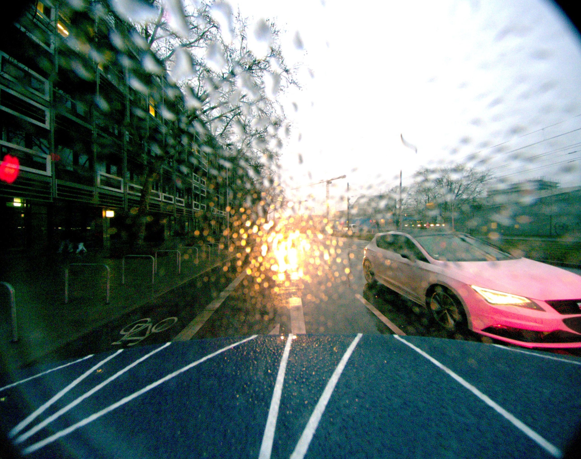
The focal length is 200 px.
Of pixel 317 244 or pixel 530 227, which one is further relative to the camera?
pixel 530 227

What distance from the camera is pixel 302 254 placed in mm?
13213

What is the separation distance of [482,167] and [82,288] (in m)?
78.2

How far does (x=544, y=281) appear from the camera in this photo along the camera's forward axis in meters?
2.80

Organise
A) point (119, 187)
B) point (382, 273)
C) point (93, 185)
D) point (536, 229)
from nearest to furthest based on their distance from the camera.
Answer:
point (382, 273) < point (93, 185) < point (119, 187) < point (536, 229)

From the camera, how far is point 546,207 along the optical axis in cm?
3276

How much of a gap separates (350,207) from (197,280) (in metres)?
29.5

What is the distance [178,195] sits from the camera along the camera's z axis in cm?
2711

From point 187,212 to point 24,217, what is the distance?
13884 millimetres

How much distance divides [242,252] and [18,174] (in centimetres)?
1175

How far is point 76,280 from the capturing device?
6863mm

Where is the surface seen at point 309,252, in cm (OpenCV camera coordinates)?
(123, 144, 1435)

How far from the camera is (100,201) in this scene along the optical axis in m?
13.9

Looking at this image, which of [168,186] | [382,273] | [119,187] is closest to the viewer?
[382,273]

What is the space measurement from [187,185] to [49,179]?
16040 mm

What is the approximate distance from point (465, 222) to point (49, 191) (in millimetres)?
66125

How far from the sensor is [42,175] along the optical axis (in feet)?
34.9

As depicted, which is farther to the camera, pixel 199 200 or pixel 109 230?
pixel 199 200

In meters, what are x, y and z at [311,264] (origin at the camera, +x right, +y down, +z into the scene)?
(0.93, 1.51, 9.53)

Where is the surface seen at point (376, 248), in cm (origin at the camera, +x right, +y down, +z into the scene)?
(222, 44, 533)

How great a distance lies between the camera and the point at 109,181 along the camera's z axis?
16.0m

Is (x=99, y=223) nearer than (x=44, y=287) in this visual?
No

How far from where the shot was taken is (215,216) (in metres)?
38.4
